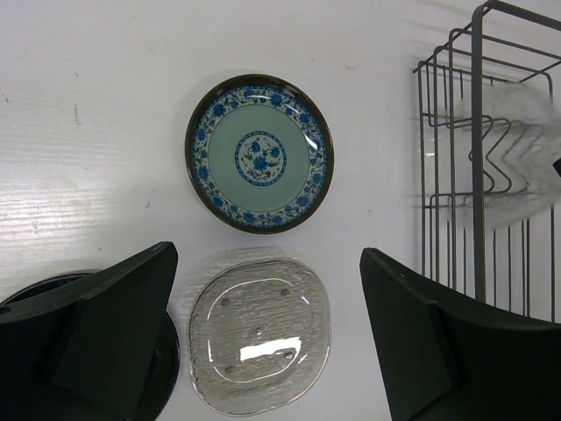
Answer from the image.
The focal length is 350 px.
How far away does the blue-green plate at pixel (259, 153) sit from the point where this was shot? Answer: 336 mm.
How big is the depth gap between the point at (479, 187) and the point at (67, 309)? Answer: 235 mm.
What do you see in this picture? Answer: A patterned blue and green plate with a dark rim, a clear plastic dish and a round black item lie on a white surface, with a dark wire rack on the right and your two black gripper fingers at the bottom.
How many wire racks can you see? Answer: There is one wire rack.
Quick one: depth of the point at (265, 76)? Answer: 326 mm.
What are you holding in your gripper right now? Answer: Nothing, it's empty.
